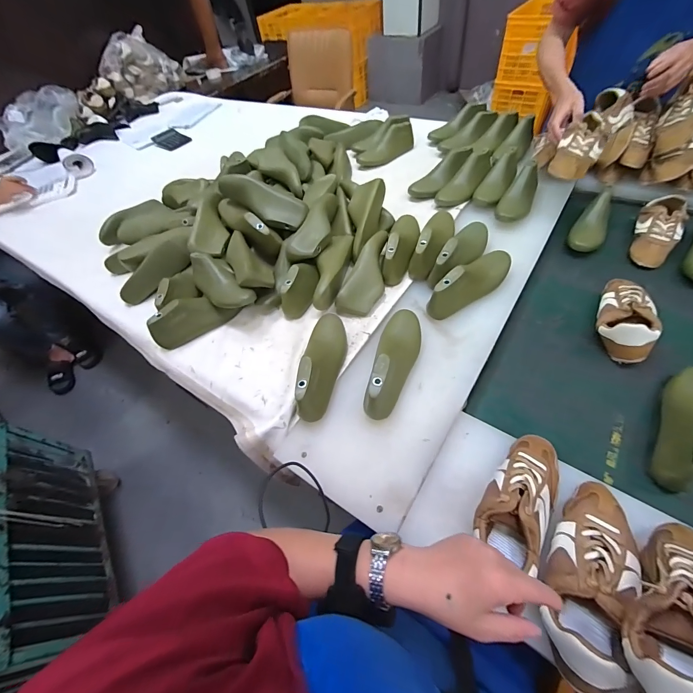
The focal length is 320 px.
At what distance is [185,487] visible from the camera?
4.203 feet

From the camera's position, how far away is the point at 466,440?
0.54 m

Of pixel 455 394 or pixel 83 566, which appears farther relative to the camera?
pixel 83 566

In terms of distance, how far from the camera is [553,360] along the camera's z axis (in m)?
0.66

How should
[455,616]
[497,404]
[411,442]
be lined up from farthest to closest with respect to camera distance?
1. [497,404]
2. [411,442]
3. [455,616]

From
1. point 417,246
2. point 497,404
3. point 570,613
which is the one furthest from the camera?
point 417,246

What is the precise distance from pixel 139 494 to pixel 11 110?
2.06 meters

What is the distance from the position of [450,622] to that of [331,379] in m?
0.41

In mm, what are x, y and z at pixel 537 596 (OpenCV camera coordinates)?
(160, 210, 266)

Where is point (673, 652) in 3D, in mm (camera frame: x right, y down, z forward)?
(337, 315, 326)

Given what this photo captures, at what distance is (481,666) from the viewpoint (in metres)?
0.40

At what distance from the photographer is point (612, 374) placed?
0.63 meters

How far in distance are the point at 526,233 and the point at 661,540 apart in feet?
2.25

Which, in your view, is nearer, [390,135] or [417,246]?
[417,246]

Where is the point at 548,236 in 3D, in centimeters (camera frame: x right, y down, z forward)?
(53.0, -28.8, 82.8)

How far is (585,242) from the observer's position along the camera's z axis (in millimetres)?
799

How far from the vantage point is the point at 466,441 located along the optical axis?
0.54m

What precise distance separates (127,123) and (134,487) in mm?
1876

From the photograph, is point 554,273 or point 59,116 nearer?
point 554,273

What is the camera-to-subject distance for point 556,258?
0.81 m

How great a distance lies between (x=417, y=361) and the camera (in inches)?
25.00

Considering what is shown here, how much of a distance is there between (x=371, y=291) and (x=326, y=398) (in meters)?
0.27

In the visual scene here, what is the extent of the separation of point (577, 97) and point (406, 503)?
1.06 metres
